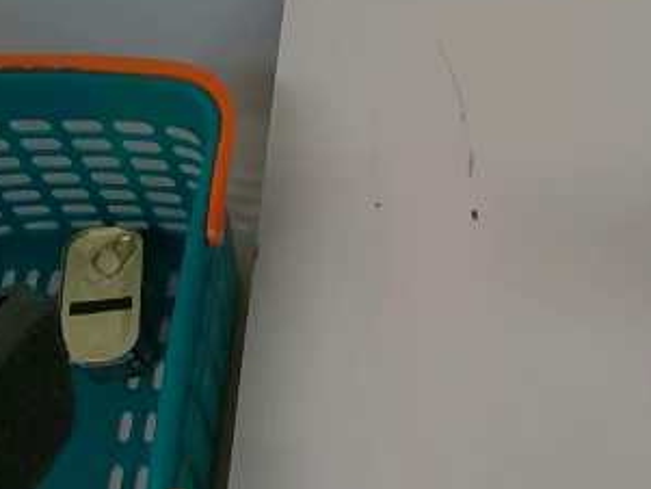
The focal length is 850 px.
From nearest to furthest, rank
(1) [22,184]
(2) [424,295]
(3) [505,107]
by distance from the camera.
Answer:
(2) [424,295] → (3) [505,107] → (1) [22,184]

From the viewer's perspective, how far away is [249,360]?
0.47 metres

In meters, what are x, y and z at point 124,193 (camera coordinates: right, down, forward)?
(-0.141, -0.036, 0.622)

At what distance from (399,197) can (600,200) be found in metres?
0.12

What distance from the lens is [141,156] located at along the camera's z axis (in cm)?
58.3

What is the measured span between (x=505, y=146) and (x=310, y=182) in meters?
0.12

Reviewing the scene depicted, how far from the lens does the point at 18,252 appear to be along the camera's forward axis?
675 mm

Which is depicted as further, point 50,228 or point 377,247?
point 50,228

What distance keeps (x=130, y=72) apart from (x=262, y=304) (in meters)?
0.16

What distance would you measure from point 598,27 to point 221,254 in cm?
29.5

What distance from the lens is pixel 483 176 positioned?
50.9cm

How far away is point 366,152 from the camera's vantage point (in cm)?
52.5

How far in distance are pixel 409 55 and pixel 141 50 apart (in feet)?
0.87

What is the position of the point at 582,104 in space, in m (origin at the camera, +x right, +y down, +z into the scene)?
(0.165, -0.090, 0.525)

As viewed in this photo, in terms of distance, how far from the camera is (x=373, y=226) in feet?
1.65

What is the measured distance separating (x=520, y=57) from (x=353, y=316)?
8.30 inches

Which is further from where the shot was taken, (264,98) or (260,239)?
(264,98)

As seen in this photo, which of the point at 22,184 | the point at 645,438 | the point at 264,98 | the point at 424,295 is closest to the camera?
the point at 645,438

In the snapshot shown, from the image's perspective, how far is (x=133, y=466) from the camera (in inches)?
23.48

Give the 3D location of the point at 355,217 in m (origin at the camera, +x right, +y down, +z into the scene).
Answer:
(0.019, -0.016, 0.506)

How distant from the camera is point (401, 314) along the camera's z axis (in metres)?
0.47

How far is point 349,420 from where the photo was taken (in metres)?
0.45
